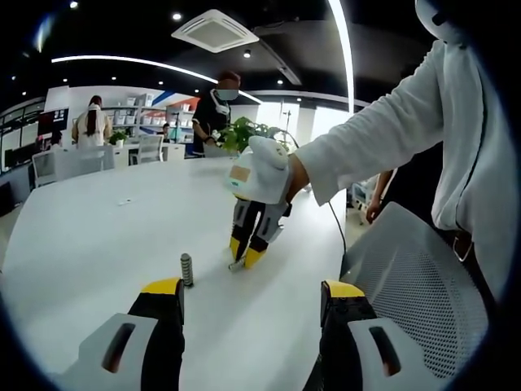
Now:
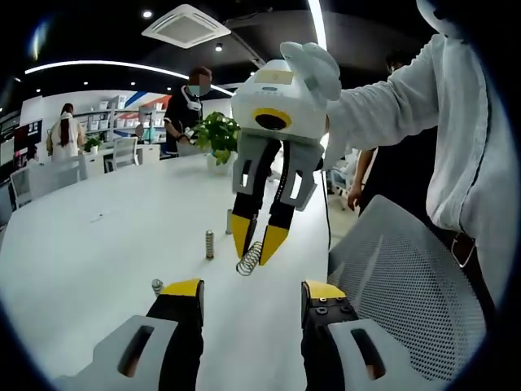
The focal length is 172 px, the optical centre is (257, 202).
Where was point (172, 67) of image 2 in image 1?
[200, 70]
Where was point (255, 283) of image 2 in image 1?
[272, 273]
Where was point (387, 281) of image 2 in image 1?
[395, 280]
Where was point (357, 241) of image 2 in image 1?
[370, 245]
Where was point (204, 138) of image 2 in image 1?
[232, 141]
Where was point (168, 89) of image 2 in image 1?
[196, 91]
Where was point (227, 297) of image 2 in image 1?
[245, 283]
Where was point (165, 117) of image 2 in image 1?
[194, 118]
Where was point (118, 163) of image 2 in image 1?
[143, 158]
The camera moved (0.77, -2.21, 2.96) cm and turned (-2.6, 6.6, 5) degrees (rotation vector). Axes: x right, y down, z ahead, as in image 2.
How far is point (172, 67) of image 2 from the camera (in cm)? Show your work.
Match in image 1: (200, 70)
Lens distortion: too large to triangulate
Depth by eye: about 307.1 cm
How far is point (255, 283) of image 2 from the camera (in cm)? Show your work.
Match in image 1: (272, 273)
Lens distortion: too large to triangulate
Depth by eye: about 25.8 cm
